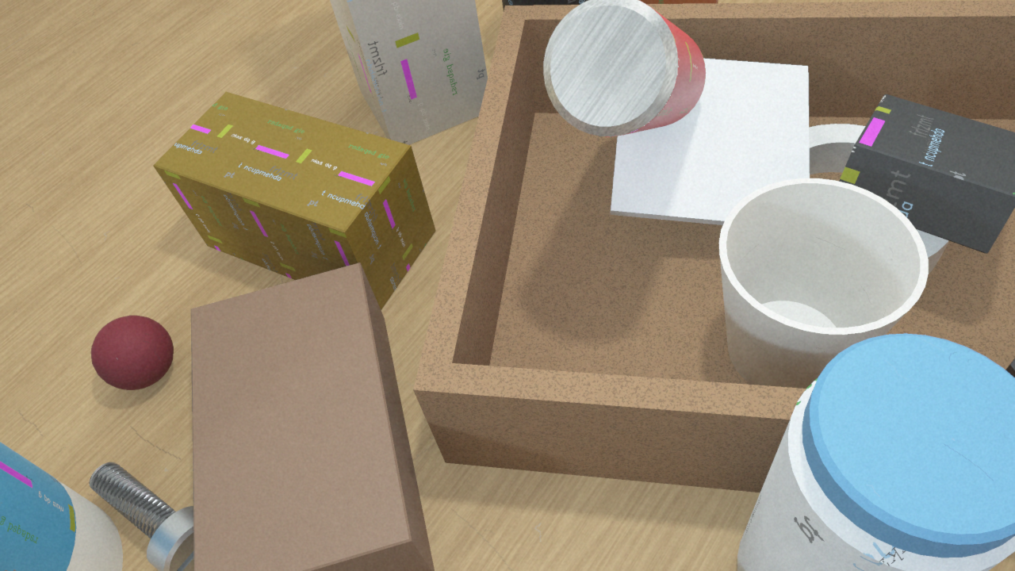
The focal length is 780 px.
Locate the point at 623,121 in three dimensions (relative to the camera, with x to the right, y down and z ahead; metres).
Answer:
(0.045, -0.063, 0.301)

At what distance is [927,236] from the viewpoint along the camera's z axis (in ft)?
1.288

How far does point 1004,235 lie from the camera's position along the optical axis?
416 millimetres

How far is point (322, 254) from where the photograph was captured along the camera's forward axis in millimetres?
410

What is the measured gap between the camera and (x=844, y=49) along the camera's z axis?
1.449ft

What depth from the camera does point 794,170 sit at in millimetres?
412

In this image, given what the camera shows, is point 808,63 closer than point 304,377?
No

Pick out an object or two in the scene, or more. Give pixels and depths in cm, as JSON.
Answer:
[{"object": "ball", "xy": [132, 352], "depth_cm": 39.7}, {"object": "box", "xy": [937, 170], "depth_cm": 34.4}]

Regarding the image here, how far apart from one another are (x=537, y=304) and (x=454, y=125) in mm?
159

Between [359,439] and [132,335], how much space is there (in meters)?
0.150

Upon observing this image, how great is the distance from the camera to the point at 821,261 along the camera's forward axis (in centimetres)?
37.8

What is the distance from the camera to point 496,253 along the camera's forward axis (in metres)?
0.407

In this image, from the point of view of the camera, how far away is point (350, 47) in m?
0.493

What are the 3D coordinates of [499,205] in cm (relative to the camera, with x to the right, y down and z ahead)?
(-0.4, -4.2, 40.8)

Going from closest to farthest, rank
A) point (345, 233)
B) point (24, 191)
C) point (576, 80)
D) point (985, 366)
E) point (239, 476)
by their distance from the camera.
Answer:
1. point (985, 366)
2. point (576, 80)
3. point (239, 476)
4. point (345, 233)
5. point (24, 191)

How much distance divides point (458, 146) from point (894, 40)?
262mm

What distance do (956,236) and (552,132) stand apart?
0.243 metres

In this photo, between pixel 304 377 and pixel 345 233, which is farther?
pixel 345 233
